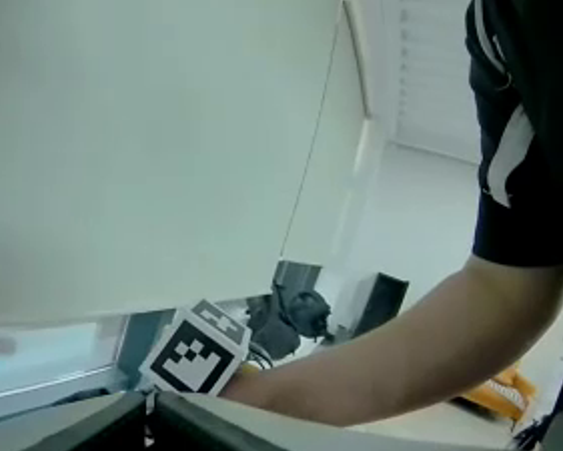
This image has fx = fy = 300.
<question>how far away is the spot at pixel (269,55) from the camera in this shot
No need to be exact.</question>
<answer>roughly 40 in</answer>
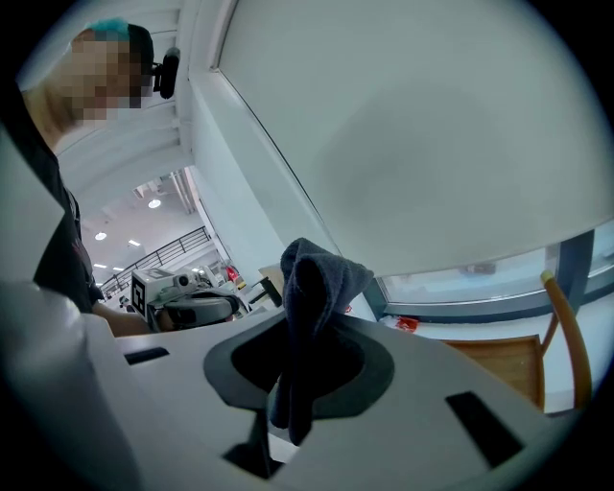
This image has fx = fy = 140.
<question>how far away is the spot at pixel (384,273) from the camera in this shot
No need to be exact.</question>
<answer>roughly 20 in</answer>
